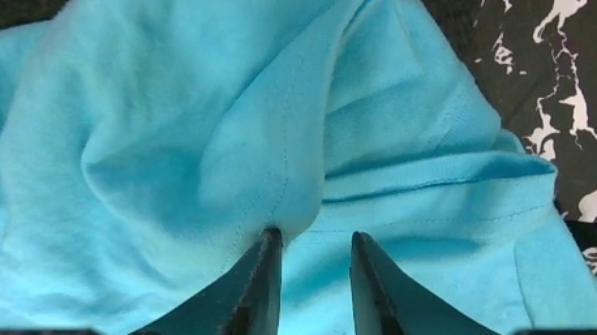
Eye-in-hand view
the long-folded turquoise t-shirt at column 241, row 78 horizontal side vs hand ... Left.
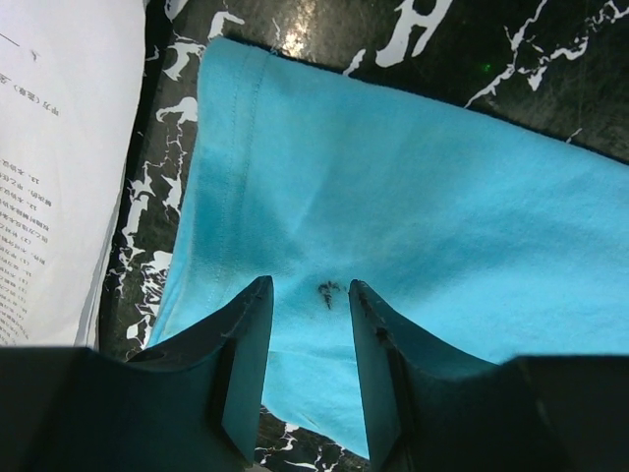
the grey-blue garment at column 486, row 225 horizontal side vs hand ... Right.
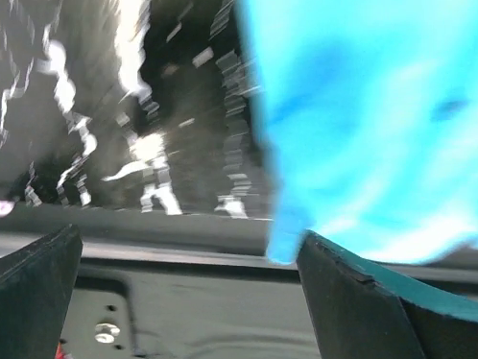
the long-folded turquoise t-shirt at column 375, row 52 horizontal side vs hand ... Right.
